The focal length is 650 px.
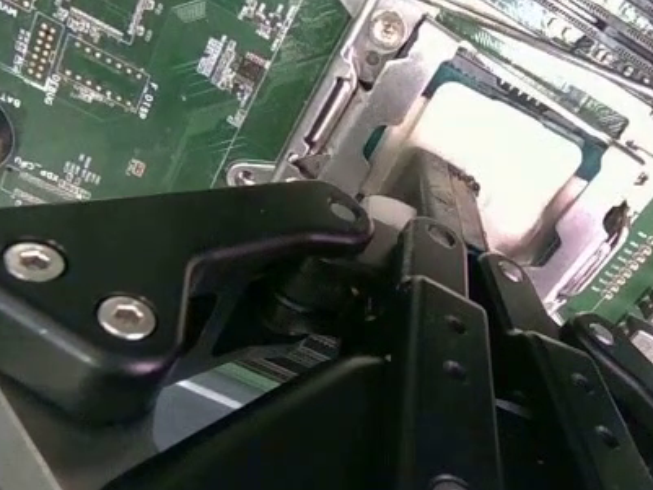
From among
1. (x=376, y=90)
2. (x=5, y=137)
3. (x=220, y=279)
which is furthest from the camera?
(x=5, y=137)

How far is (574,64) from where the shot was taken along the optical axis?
0.464 ft

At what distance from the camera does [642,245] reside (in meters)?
0.164

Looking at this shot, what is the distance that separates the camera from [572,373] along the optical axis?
3.73 inches

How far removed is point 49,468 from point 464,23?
0.116m

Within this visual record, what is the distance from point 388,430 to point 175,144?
0.110 meters

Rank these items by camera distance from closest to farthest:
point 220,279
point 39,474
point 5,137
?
point 39,474 < point 220,279 < point 5,137

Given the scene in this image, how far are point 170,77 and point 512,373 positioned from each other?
0.105 meters

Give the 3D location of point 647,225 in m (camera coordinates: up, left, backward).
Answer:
(0.005, -0.084, -0.161)

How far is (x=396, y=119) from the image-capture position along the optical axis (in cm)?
14.8

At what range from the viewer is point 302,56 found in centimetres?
15.0

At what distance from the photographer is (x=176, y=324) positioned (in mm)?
77

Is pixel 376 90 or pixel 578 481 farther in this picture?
pixel 376 90

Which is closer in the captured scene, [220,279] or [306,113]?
[220,279]

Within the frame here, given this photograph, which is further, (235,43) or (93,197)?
(93,197)

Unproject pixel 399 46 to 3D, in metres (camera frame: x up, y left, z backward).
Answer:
(0.044, -0.016, -0.141)

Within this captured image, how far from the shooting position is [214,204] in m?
0.101

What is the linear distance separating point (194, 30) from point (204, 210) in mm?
69

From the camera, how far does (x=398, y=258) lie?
114 millimetres

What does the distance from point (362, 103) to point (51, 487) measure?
4.12 inches

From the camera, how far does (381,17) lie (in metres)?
0.138

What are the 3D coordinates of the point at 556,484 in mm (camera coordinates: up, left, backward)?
(-31, -29, -80)

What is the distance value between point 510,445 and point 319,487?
1.23 inches
